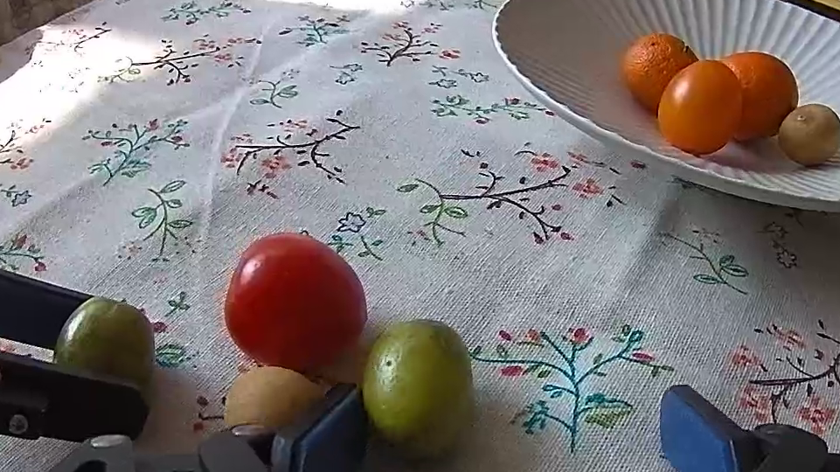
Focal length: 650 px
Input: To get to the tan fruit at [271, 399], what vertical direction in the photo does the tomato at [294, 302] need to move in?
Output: Down
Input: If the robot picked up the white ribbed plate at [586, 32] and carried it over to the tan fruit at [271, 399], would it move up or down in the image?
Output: Down
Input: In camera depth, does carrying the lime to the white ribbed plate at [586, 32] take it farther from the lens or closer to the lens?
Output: Farther
